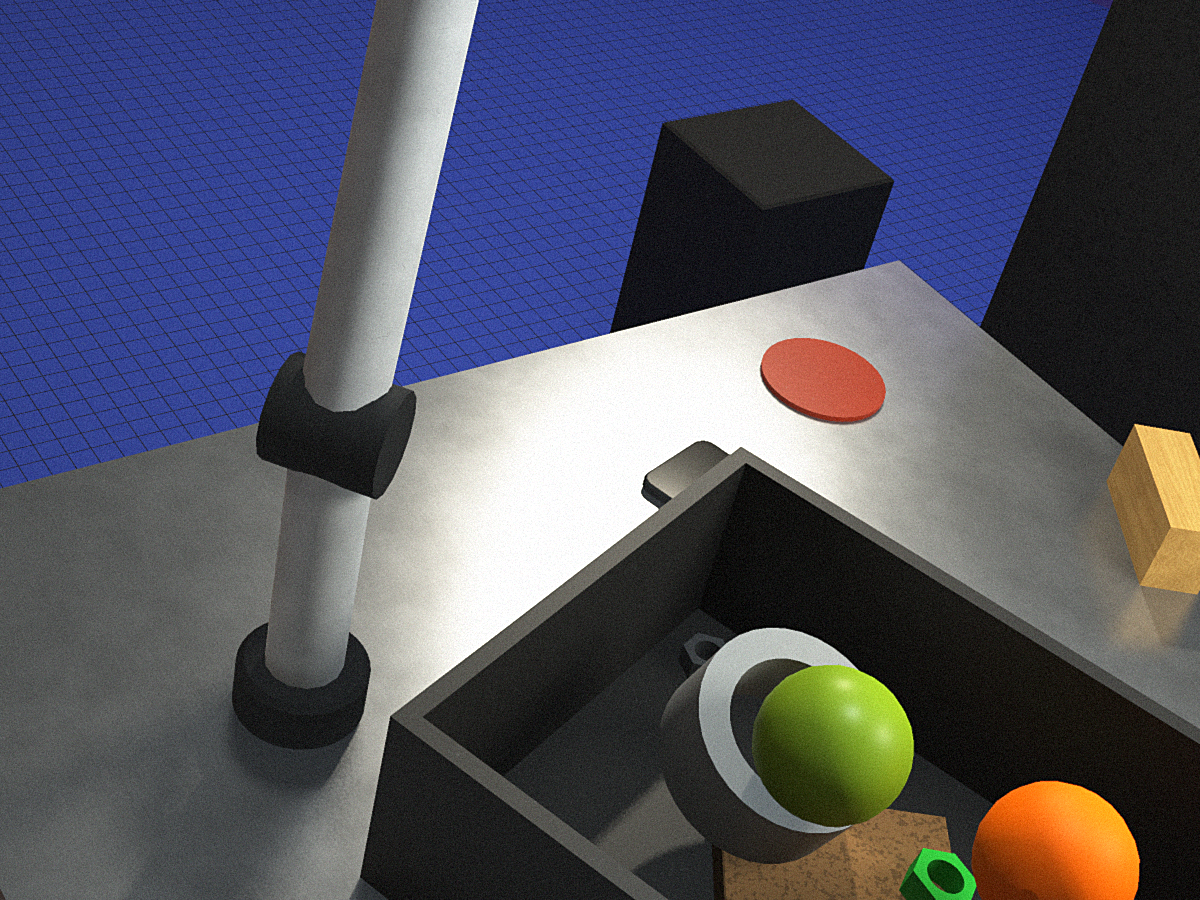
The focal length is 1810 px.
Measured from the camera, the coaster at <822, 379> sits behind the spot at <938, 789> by 0.29 m.
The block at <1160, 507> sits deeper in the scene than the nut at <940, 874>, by 0.26 m.
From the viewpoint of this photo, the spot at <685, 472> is 1.19 m away.
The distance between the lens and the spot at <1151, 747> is 0.94 m.
